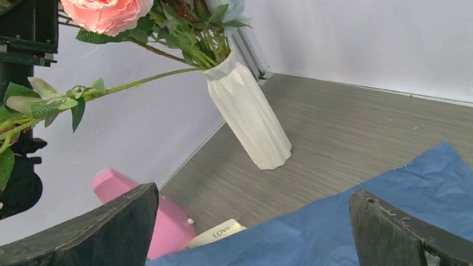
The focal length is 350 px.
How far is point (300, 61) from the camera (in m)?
0.826
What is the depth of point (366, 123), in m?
0.651
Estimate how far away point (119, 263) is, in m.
0.111
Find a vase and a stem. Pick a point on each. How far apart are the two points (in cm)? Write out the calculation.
Vase: pixel (236, 93), depth ≈ 55.6 cm
Stem: pixel (90, 95), depth ≈ 35.5 cm
Offset across the image ≈ 14.3 cm
Depth offset = 55.6 - 35.5 = 20.1 cm
Total distance = √(offset across the image² + depth offset²) = √(14.3² + 20.1²) = 24.7 cm
